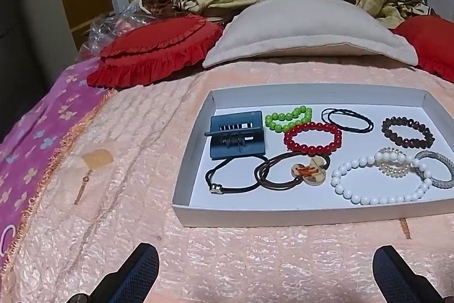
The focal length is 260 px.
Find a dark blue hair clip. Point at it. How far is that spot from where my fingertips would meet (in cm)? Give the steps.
Where the fingertips would meet: at (265, 246), depth: about 13.1 cm
Dark blue hair clip: at (236, 141), depth: about 28.8 cm
Ahead = object depth - fingertip depth = 28.8 - 13.1 = 15.7 cm
Right of the fingertips: about -3.2 cm
Down from the fingertips: about -7.7 cm
Straight-line distance = sqrt(ahead^2 + right^2 + down^2) = sqrt(15.7^2 + (-3.2)^2 + (-7.7)^2) = 17.8 cm
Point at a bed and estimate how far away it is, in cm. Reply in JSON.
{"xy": [269, 281], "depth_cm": 19.4}
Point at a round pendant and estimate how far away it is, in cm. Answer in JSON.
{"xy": [309, 172], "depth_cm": 25.9}
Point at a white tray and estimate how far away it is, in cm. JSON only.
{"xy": [332, 212], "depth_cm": 21.0}
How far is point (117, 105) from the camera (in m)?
0.426
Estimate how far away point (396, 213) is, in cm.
21.2
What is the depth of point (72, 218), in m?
0.247
